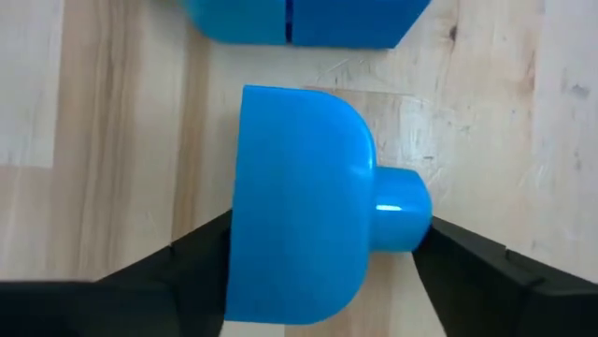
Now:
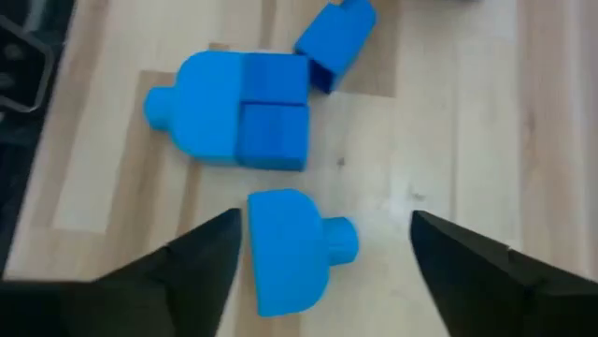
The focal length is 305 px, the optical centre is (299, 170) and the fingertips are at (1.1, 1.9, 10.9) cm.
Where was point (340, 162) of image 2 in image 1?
[453, 32]
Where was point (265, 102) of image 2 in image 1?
out of view
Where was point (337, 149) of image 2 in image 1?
[450, 9]
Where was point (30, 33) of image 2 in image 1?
out of view
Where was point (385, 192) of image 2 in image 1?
[524, 85]
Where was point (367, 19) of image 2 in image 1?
out of view
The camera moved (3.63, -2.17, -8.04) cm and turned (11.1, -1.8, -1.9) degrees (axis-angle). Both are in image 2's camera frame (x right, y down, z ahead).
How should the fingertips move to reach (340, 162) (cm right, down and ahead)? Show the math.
In image 1: (453, 32)
Lens distortion: small
Without the rotation = (453, 32) rotated by (-11.1, 1.8, 1.9) degrees = (458, 102)
Shift in x = 458 − 340 = 118 px
Pixels from centre = 458 − 299 = 159 px
Depth = (focal length × move right − pixels from centre × move ahead) ÷ shift = (305 × 3.63 − 159 × (-8.04)) ÷ 118 = (1107.15 − (-1278.36)) ÷ 118 = 2385.51 ÷ 118 = 20.2 cm
Right of the camera = (x − centre x) × depth ÷ focal length = (340 − 299) × 20.2 ÷ 305 = 2.7 cm
Down from the camera = (y − centre y) × depth ÷ focal length = (162 − 170) × 20.2 ÷ 305 = -0.5 cm
Offset = (right, down, depth) − fingertips = (2.7, -0.5, 20.2) − (1.1, 1.9, 10.9) = (1.6, -2.4, 9.3) cm
Would the fingertips close on that exact spot? no
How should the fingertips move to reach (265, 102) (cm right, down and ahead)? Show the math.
In image 1: out of view, so can't triangulate
Depth by eye ≈ 17.3 cm
Right of the camera = (x − centre x) × depth ÷ focal length = (265 − 299) × 17.3 ÷ 305 = -1.9 cm
Down from the camera = (y − centre y) × depth ÷ focal length = (102 − 170) × 17.3 ÷ 305 = -3.9 cm
Offset = (right, down, depth) − fingertips = (-1.9, -3.9, 17.3) − (1.1, 1.9, 10.9) = (-3.0, -5.8, 6.4) cm
Would the fingertips close on that exact spot? no
